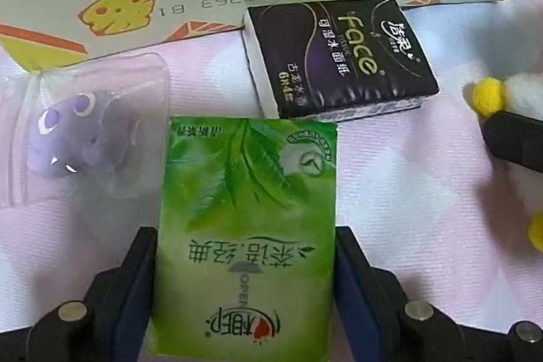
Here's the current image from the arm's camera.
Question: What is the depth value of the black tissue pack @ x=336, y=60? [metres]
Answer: The camera is 0.128 m from the black tissue pack @ x=336, y=60.

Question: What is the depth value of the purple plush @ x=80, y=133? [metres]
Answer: The camera is 0.124 m from the purple plush @ x=80, y=133.

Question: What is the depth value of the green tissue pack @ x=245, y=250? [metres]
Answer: The camera is 0.101 m from the green tissue pack @ x=245, y=250.

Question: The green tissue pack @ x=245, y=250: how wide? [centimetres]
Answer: That'd be about 4.8 cm.

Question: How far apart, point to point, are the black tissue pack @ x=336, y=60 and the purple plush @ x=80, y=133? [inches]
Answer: Estimated: 3.6 in.

